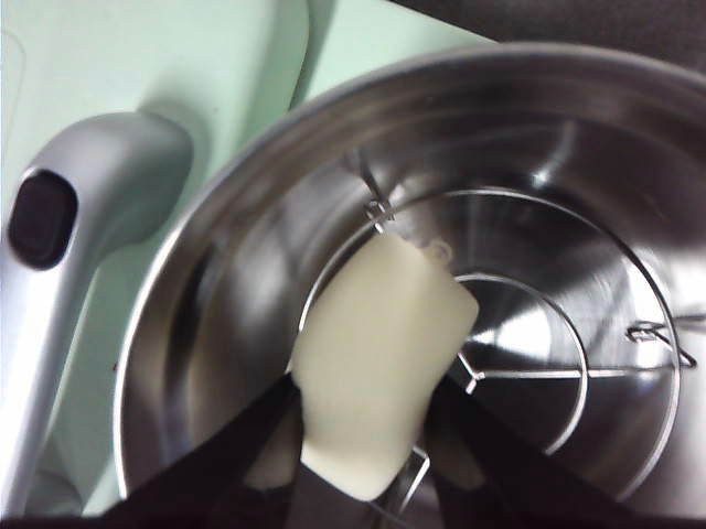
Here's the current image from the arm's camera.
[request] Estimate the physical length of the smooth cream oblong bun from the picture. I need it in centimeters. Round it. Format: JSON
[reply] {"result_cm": 5}
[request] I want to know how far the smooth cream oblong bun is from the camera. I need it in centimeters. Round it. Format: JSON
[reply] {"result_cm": 10}
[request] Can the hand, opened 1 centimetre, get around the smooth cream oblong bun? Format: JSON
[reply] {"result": false}
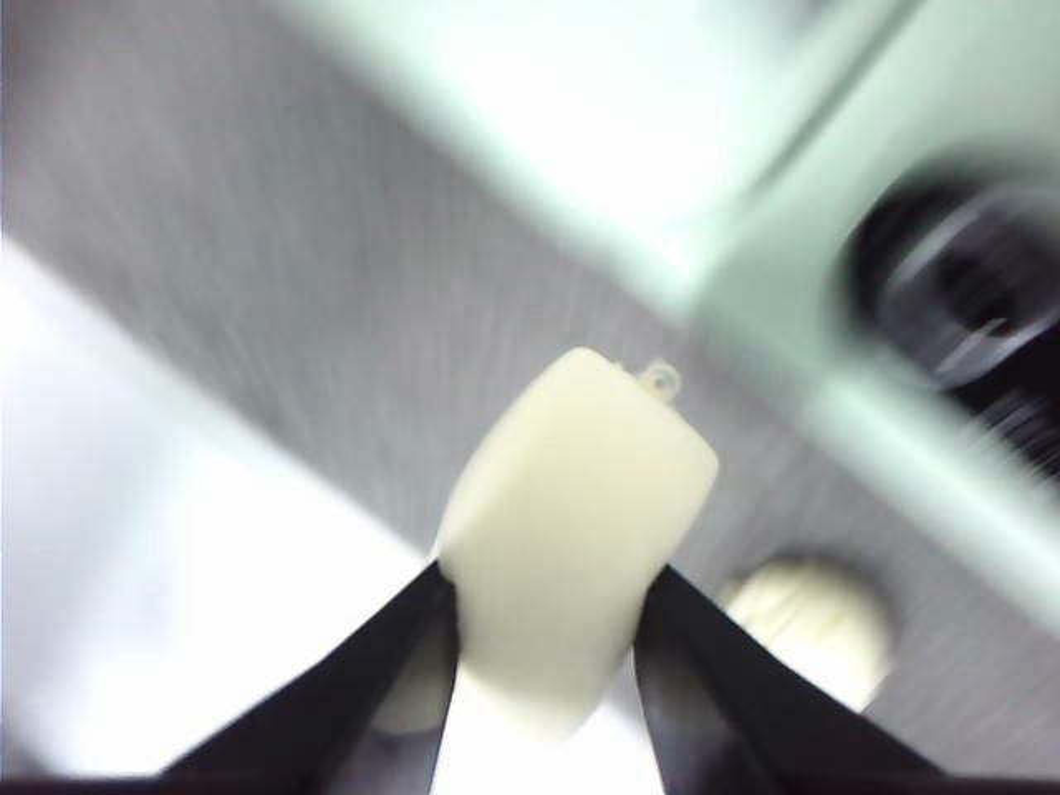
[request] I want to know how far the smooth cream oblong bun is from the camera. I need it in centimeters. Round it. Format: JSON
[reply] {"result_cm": 10}
